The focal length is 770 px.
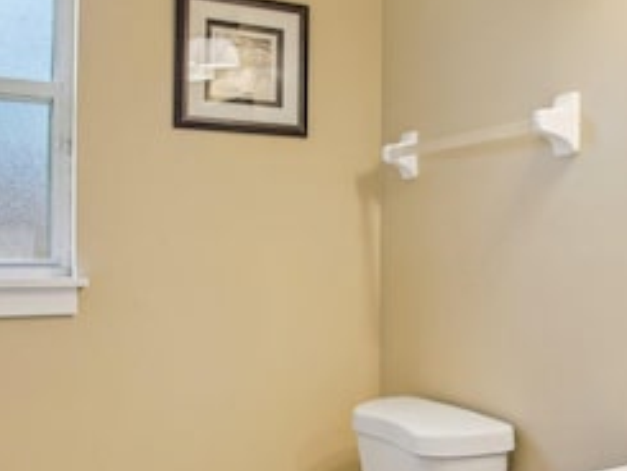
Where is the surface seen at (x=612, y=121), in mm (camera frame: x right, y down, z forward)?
(583, -222, 1424)

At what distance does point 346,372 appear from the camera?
7.34ft

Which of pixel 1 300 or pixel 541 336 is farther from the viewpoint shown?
pixel 1 300

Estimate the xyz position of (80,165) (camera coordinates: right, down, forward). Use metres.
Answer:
(-0.54, -0.17, 1.99)

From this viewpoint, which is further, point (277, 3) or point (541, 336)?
point (277, 3)

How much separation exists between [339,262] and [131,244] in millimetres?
569

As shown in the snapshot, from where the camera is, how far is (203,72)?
6.90ft

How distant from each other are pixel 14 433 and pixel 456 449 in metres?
1.04

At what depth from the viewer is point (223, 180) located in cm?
212

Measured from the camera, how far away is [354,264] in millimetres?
2255

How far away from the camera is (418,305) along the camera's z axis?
2.07 metres

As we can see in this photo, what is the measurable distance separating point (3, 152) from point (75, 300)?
15.6 inches

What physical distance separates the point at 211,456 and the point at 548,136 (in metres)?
1.22

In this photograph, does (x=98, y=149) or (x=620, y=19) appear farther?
(x=98, y=149)

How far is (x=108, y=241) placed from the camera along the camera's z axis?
200cm

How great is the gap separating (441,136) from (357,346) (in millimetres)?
672

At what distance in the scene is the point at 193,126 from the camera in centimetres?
209

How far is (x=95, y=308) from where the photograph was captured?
199cm

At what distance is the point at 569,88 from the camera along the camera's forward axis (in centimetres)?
154

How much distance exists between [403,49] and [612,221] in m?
0.97

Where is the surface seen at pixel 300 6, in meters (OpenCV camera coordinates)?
(-0.02, -0.64, 2.21)
